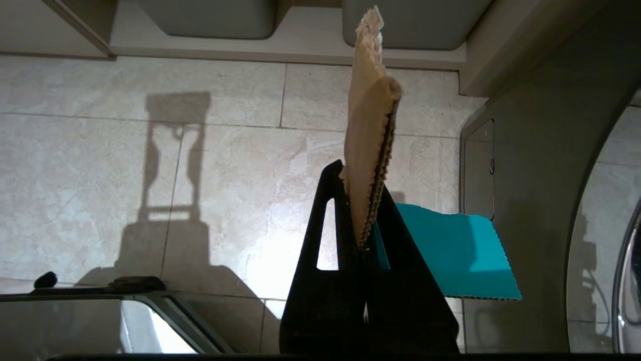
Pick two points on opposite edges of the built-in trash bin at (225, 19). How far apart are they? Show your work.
Actual size ≈ 22.8 cm
Edges: (151, 19), (275, 19)
Size in pixels = 275 - 151 = 124 px
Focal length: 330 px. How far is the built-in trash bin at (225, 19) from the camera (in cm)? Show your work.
Depth = focal length × actual size / size in pixels = 330 × 22.8 / 124 = 60.7 cm
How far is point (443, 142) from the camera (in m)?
0.64
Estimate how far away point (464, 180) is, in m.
0.59
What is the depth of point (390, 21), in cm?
54.9
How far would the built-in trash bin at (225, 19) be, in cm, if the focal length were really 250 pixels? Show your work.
Depth = focal length × actual size / size in pixels = 250 × 22.8 / 124 = 46.0 cm
